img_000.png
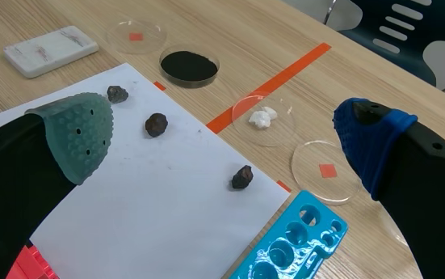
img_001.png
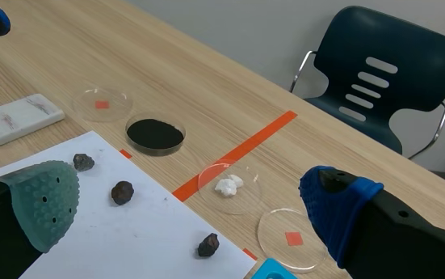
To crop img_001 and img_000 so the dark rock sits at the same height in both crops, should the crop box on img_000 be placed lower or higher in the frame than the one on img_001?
Higher
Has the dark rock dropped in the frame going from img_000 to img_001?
Yes
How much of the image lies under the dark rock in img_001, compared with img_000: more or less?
Less
